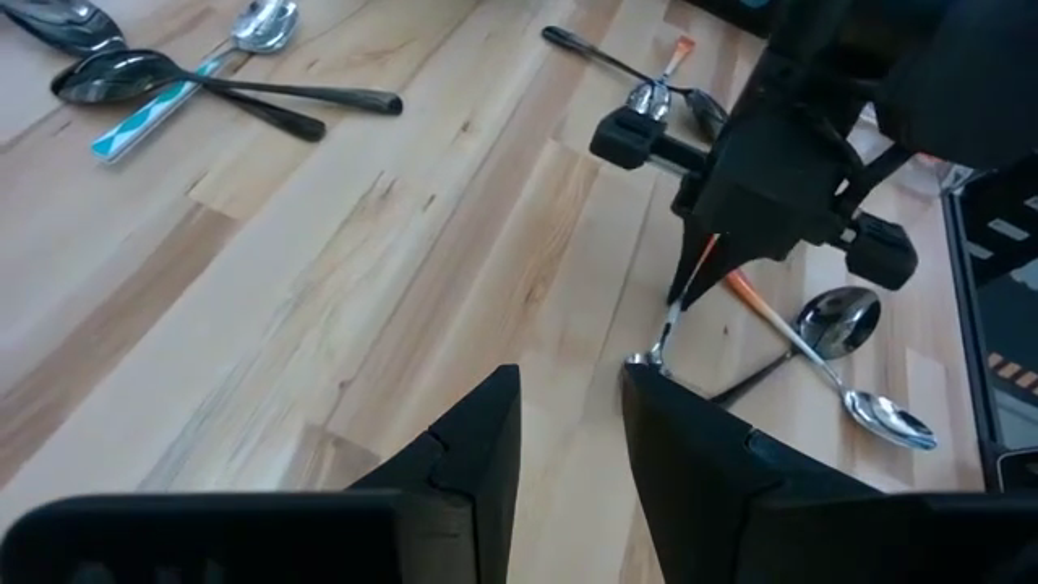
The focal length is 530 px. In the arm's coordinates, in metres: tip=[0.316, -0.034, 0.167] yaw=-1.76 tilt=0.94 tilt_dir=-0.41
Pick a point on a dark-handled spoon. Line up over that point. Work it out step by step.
Dark-handled spoon: pixel (114, 75)
Going straight down, the gripper lands at: (443, 522)
Error right in the picture ≈ -0.221 m
Error up in the picture ≈ 0.237 m
Picture right, in the arm's axes = (cos(yaw), sin(yaw)) = (cos(-1.76), sin(-1.76)) = (-0.188, -0.982)
Picture up, in the arm's axes = (-sin(yaw), cos(yaw)) = (0.982, -0.188)
Move = error right × picture right + error up × picture up = -0.221 × (-0.188, -0.982) + 0.237 × (0.982, -0.188) = (0.274, 0.172) m
Goal = tip + move = (0.316, -0.034) + (0.274, 0.172) = (0.590, 0.138) m
Length of the move = √(0.274² + 0.172²) = 0.324 m
Lined up to begin with (within 0.02 m)? 0.324 ≥ 0.02, so no
